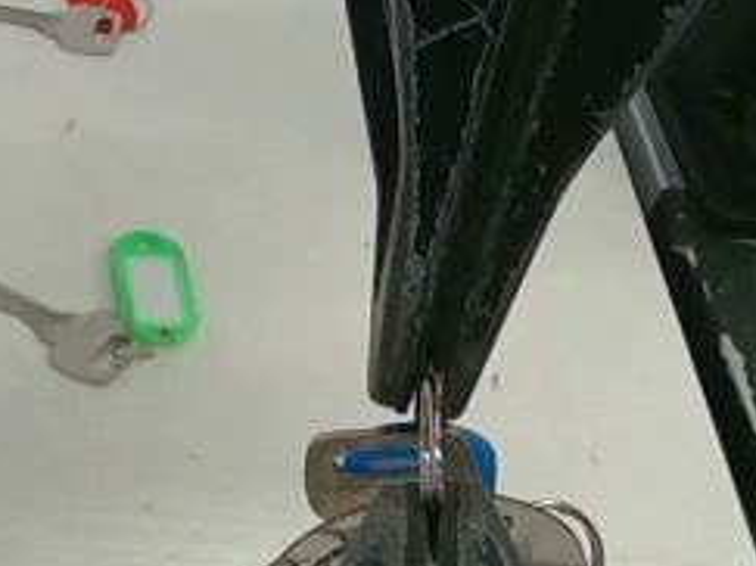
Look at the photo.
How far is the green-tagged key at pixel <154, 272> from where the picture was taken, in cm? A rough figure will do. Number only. 36
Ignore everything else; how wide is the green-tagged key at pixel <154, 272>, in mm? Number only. 22
